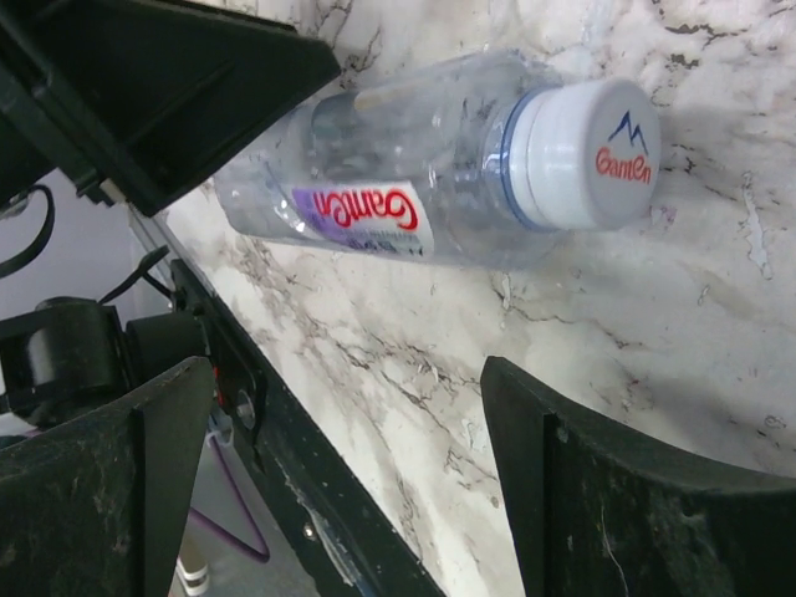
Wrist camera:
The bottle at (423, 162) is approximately 5.1 centimetres in width.
